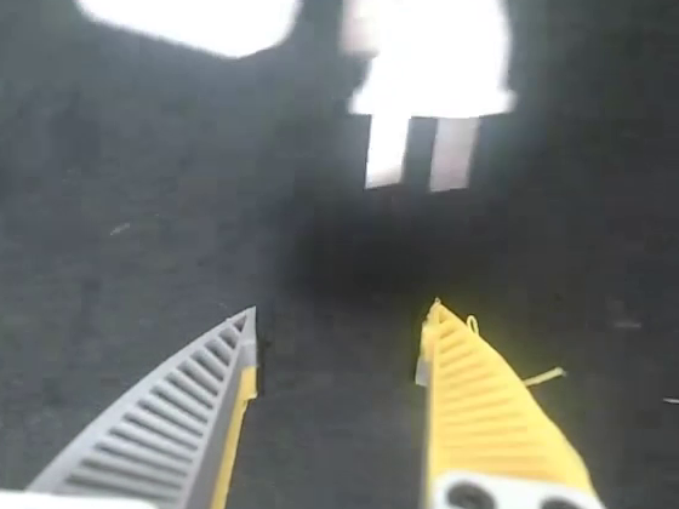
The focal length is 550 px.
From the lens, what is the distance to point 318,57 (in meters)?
0.11

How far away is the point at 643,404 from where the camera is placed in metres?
0.16

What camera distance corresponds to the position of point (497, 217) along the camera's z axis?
12.8cm

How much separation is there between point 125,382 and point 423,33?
0.367 ft

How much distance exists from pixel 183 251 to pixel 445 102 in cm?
6.7

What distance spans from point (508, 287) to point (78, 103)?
0.347ft

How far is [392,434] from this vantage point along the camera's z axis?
0.16 m

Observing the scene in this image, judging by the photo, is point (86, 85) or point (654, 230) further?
point (654, 230)

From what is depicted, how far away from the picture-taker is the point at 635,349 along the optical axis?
0.15 metres

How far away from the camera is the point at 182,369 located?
103 mm

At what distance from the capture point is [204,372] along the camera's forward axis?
0.10 meters

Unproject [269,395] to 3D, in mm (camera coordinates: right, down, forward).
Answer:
(-19, 38, 150)

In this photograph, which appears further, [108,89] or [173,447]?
[108,89]

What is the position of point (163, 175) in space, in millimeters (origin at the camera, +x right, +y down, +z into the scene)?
(-38, -17, 117)

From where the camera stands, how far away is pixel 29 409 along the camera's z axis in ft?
0.48

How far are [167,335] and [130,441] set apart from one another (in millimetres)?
53

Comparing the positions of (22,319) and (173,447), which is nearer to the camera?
(173,447)

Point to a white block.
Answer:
[189,0]
